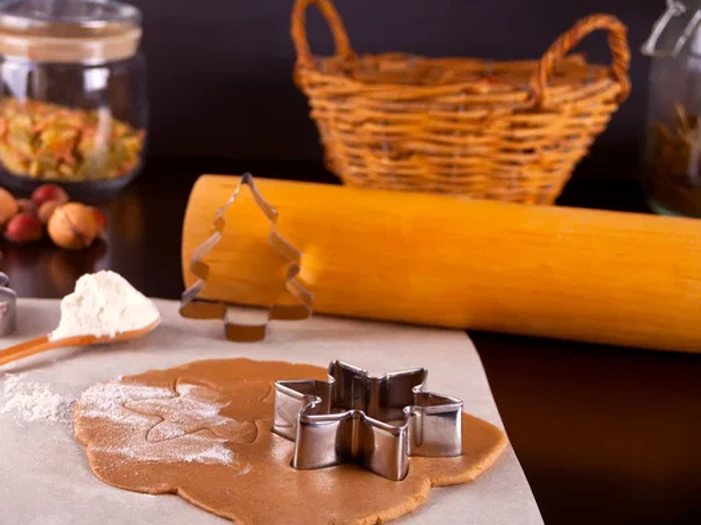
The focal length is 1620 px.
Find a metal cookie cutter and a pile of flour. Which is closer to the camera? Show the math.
Metal cookie cutter: pixel (367, 420), depth ≈ 61.7 cm
Pile of flour: pixel (104, 308), depth ≈ 73.0 cm
Comparison: 61.7 < 73.0
Answer: metal cookie cutter
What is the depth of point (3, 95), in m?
0.898
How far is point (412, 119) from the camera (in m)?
0.814
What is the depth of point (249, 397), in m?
0.678
